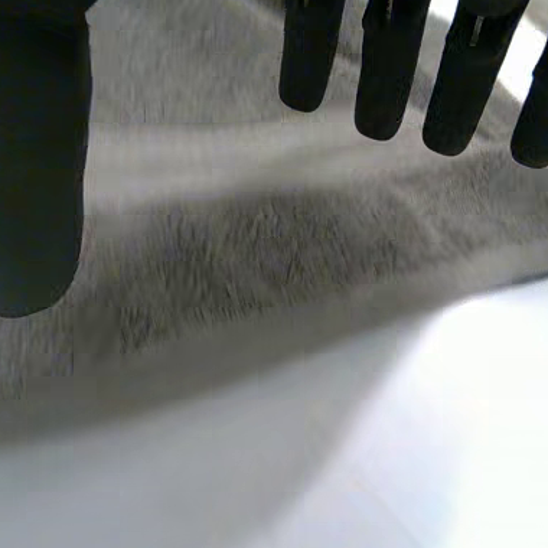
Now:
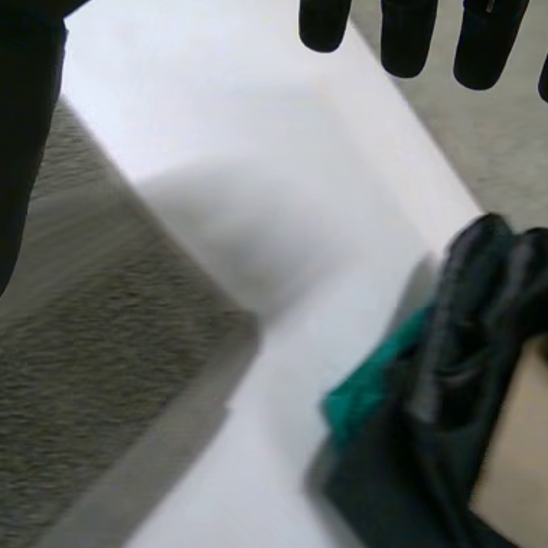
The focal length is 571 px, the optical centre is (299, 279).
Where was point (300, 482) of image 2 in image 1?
out of view
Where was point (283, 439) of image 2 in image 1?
out of view
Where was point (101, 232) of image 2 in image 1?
[397, 233]
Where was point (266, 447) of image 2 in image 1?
out of view
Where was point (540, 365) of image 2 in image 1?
out of view
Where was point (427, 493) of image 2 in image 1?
out of view
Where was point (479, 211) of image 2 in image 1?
out of view
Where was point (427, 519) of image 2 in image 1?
out of view
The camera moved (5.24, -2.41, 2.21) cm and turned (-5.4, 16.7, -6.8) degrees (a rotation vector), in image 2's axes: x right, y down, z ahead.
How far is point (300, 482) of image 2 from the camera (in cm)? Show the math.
In image 1: out of view, so can't triangulate
Estimated depth ≈ 24.1 cm
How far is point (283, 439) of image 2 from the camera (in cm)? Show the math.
In image 1: out of view, so can't triangulate
Estimated depth ≈ 24.6 cm
